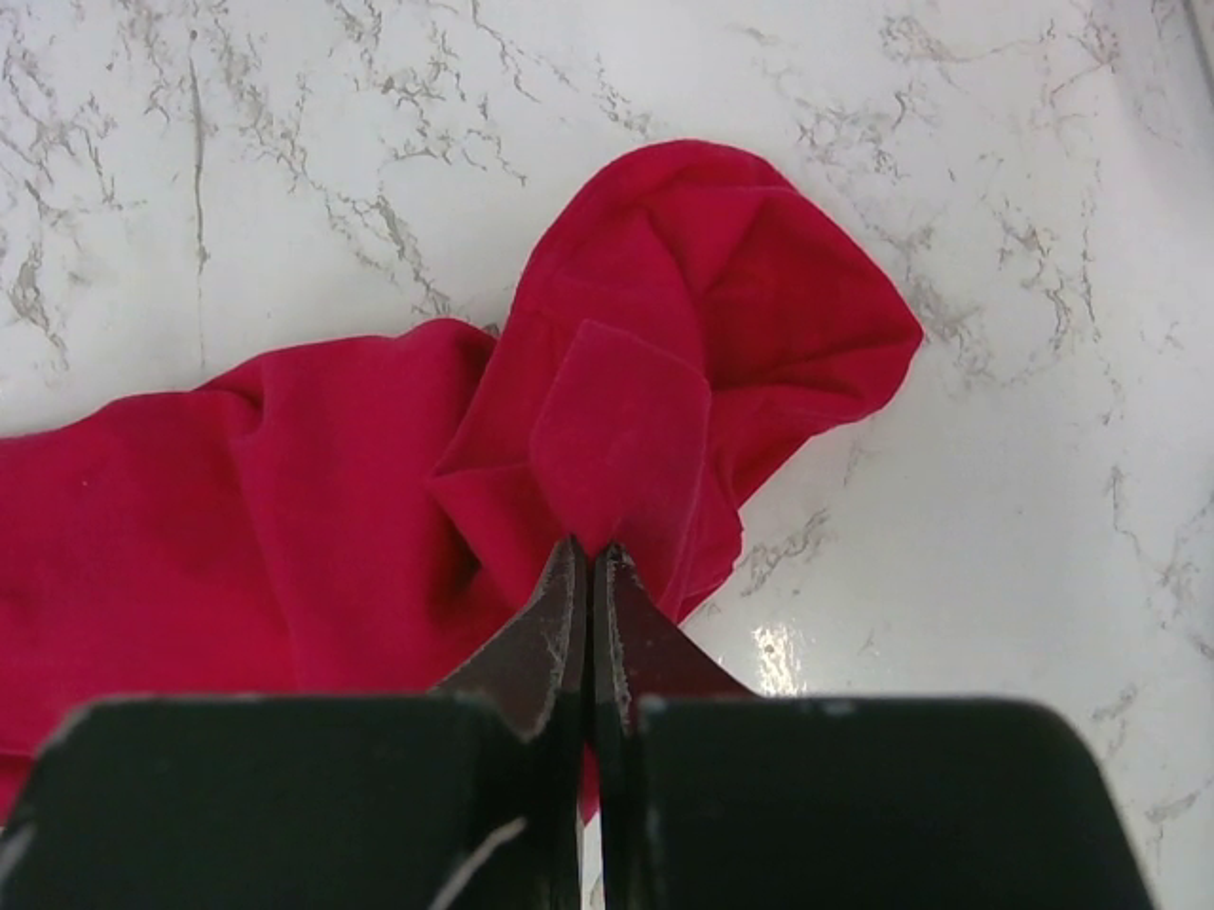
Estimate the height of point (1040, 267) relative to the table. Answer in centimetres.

It's 0.0 cm up.

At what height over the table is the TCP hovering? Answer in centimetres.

I'd estimate 10.7 cm.

